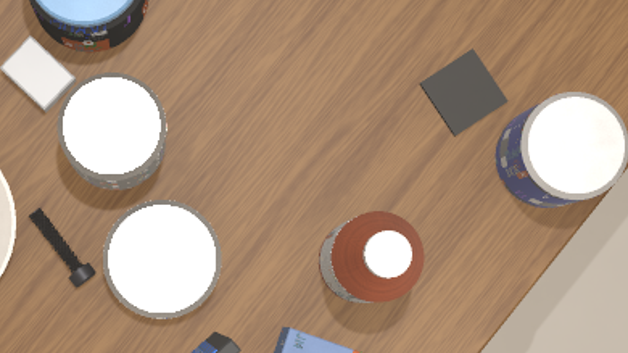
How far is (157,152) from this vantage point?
4.253ft

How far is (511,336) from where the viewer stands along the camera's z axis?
7.636ft

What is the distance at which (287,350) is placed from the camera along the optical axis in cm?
131.7

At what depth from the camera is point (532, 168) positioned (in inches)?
51.72

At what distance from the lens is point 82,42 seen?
1.35 meters

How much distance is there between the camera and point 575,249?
92.16 inches

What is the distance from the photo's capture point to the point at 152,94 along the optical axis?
51.11 inches
